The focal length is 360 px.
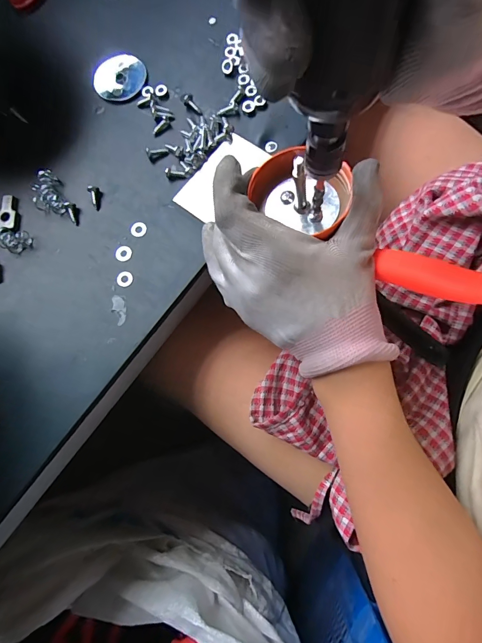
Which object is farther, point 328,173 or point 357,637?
point 357,637

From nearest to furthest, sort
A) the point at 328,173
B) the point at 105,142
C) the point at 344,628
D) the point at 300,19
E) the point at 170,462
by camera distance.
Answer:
the point at 300,19, the point at 328,173, the point at 105,142, the point at 344,628, the point at 170,462

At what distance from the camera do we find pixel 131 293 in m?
0.273

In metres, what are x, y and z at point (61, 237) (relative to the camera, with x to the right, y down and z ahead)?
(-0.146, -0.068, 0.292)

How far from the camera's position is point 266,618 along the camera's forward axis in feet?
1.308

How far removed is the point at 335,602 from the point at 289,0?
27.00 inches

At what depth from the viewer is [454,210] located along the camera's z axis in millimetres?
279

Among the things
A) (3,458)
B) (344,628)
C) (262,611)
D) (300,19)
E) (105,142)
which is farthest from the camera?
(344,628)

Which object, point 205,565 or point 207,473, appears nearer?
point 205,565

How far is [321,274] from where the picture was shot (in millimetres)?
198

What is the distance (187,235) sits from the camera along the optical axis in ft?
0.918

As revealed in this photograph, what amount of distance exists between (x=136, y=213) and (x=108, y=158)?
0.198 ft

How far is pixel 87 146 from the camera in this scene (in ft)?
1.018

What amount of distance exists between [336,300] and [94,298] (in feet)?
0.601

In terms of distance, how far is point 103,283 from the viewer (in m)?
0.277

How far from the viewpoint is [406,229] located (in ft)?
1.091

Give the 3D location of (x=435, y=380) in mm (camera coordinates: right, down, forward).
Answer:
(155, 47, 286)

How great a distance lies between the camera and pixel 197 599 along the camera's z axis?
14.91 inches

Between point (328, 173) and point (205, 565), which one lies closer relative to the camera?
point (328, 173)

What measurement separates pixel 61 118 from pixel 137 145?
8.8 cm

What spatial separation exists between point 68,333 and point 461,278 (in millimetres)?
263

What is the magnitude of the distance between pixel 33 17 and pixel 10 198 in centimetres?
19.6

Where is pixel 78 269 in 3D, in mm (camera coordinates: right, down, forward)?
(-128, -41, 283)
